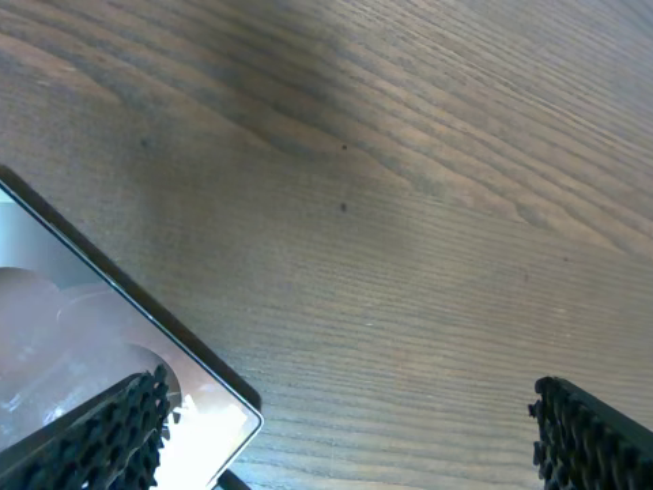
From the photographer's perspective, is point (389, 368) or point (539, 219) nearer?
point (389, 368)

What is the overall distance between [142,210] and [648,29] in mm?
425

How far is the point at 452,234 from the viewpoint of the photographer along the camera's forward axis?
27.2 centimetres

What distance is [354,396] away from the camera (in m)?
0.242

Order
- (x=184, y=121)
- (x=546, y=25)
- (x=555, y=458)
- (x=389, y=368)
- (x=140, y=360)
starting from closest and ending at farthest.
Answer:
1. (x=555, y=458)
2. (x=140, y=360)
3. (x=184, y=121)
4. (x=389, y=368)
5. (x=546, y=25)

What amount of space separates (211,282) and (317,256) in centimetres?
5.7

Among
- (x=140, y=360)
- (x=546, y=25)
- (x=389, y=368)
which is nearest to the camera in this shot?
(x=140, y=360)

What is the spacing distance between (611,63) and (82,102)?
14.67 inches

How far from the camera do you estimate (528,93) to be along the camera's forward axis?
11.97 inches

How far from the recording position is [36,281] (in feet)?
0.635

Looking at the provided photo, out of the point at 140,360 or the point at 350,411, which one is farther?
the point at 350,411

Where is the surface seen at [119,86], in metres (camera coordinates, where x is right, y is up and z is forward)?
(-0.099, 0.076, 0.219)

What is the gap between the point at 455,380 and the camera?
0.861 ft

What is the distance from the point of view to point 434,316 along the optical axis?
262 millimetres

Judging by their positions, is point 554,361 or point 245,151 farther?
point 554,361

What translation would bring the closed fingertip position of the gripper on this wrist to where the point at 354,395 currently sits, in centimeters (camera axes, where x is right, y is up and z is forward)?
(0.9, -4.9, 14.7)

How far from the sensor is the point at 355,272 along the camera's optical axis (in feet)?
0.816

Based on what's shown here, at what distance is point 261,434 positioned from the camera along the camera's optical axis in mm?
224

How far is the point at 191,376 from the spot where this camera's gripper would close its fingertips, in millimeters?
136

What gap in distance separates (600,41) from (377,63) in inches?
8.13

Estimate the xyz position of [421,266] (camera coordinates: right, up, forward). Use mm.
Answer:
(57, -13, 262)

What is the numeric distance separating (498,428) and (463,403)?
0.032m

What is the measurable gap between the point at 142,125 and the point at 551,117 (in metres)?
0.270

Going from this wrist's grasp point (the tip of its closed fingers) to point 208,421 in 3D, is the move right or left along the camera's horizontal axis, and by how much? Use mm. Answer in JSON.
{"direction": "left", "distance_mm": 61}

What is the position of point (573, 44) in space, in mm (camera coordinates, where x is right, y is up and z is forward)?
(190, 155, 324)

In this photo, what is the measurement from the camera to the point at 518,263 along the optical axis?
0.286 metres

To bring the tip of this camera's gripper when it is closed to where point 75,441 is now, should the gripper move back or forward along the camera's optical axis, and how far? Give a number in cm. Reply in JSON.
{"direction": "back", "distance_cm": 2.6}
